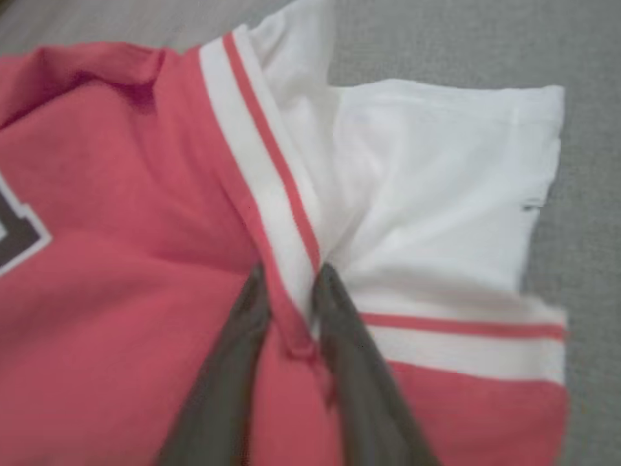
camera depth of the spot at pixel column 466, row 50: 6.2 inches
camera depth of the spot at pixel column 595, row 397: 3.6 inches
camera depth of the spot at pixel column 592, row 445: 3.4 inches
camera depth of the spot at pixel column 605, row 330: 3.8 inches
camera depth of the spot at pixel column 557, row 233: 4.4 inches
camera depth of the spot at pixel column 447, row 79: 5.9 inches
